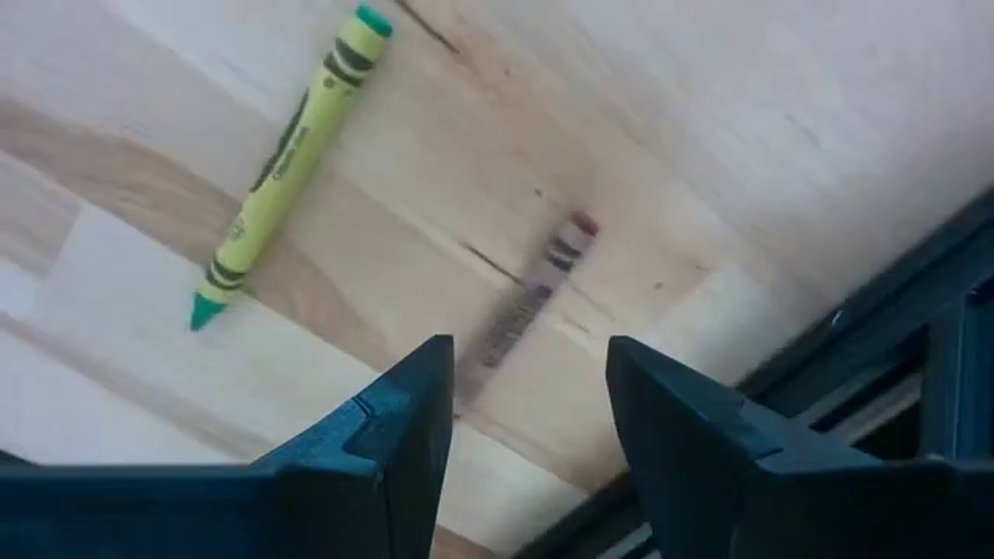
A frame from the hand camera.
Is the crayon at <364, 33> located on the left relative to the gripper in this image?
Yes.

Tell me whether the hand should shift up or down, as the wrist camera sees it, to point at the crayon at <364, 33>.
Looks like up.

How far should I advance the hand so its fingertips are level with the crayon at <364, 33> (cm)?
Roughly 2.7 cm ahead of the tips.

